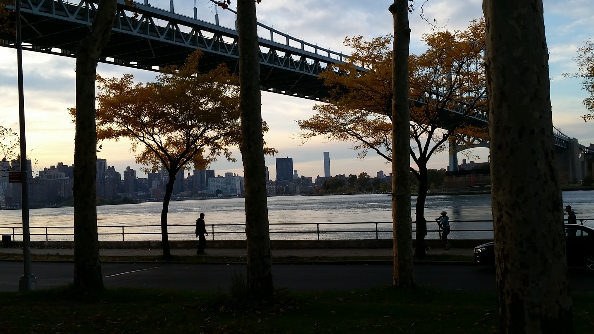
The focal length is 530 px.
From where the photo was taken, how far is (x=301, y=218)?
73.7 metres

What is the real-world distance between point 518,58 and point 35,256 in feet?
75.7

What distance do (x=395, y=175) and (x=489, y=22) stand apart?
6.26 meters

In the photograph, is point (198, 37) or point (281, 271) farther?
point (198, 37)

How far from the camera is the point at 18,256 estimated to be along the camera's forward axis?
2278 cm

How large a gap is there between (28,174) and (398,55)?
1037cm

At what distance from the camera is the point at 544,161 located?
3900 mm

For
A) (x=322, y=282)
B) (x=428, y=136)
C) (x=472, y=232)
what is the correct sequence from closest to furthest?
1. (x=322, y=282)
2. (x=428, y=136)
3. (x=472, y=232)

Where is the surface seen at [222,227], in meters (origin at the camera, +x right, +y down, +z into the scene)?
(-7.65, 6.21, 54.44)

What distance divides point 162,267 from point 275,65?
43.8 m

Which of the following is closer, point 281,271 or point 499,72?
point 499,72

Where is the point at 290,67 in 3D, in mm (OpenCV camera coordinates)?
(-826, -11938, 64000)

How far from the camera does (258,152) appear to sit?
334 inches

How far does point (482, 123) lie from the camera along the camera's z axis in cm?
5466

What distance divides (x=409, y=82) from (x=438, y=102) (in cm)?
137

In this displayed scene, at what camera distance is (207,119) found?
2153 cm

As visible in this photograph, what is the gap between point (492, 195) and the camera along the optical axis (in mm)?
4102

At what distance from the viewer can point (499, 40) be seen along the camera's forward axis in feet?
13.2

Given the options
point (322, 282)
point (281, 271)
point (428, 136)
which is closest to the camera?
point (322, 282)

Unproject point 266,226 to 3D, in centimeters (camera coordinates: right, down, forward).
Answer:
(-49, 96, 848)

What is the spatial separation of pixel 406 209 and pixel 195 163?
16982 millimetres

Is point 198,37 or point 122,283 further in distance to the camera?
point 198,37

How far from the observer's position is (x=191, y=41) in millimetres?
54250
